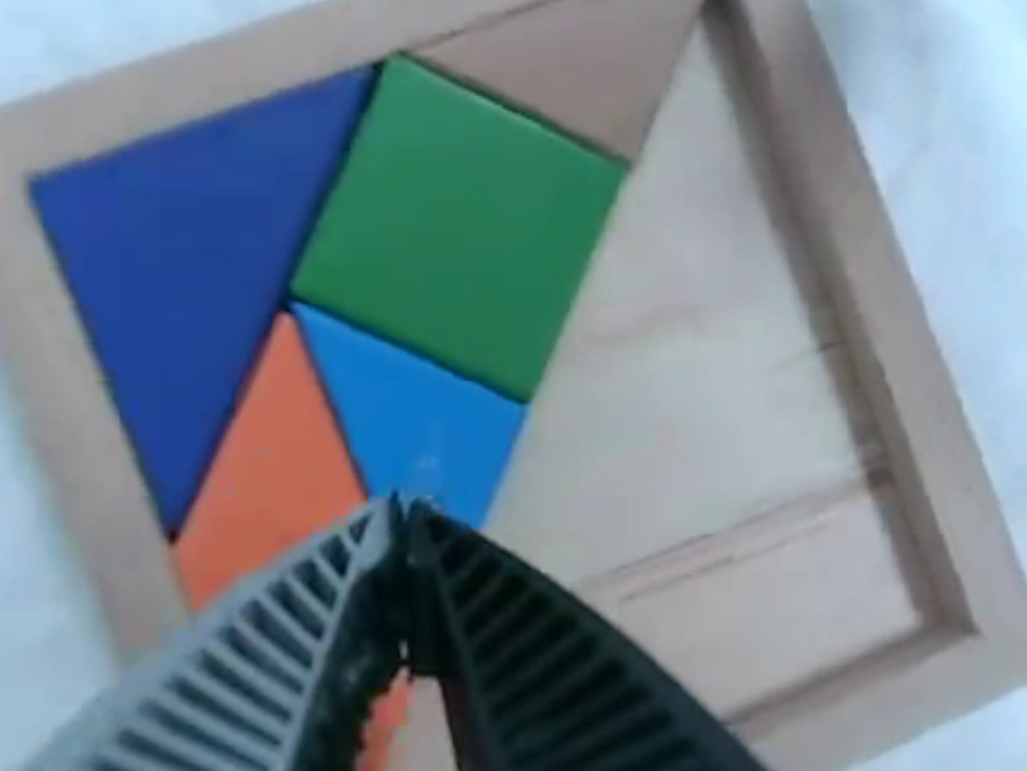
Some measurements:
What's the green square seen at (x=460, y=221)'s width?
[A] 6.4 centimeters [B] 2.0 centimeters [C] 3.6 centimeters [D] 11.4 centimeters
C
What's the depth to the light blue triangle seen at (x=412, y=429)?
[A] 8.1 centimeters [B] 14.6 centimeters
B
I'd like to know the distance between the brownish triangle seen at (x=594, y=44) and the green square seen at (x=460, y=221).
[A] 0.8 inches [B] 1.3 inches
B
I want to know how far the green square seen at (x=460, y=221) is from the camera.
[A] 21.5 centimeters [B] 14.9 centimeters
B
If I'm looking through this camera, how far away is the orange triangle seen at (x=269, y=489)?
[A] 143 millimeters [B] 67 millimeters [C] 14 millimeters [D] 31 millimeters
A
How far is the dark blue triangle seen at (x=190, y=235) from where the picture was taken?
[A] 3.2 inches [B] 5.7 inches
B
